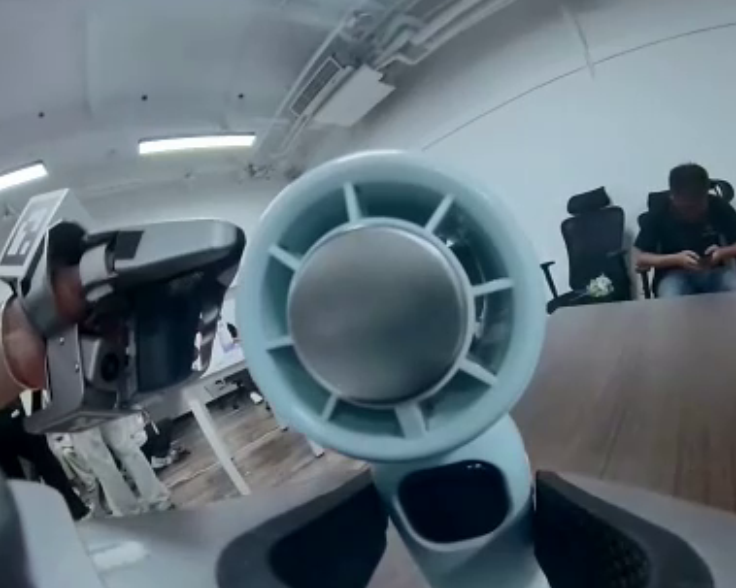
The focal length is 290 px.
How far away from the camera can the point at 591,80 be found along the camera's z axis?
5.066 ft

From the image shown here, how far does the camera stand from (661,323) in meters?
0.27

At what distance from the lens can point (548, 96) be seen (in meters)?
1.84

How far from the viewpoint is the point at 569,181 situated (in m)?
1.87

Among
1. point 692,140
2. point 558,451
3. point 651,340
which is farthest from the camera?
point 692,140

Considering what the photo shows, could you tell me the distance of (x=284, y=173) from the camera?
4.90 meters

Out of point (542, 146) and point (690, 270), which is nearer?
point (690, 270)

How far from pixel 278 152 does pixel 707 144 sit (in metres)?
4.72

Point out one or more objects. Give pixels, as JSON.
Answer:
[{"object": "fan", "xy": [395, 307]}]

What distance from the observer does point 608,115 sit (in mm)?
1512

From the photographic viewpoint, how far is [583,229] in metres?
1.75

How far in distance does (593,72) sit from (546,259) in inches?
61.31

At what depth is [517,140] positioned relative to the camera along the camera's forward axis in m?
2.15

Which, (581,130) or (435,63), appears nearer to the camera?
(581,130)

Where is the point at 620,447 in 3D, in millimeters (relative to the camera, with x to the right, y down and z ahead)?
(167, 105, 133)

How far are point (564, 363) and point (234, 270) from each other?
350mm

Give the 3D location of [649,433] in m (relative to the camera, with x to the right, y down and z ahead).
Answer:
(0.191, 0.097, 0.127)

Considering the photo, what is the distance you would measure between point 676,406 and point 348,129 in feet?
14.63
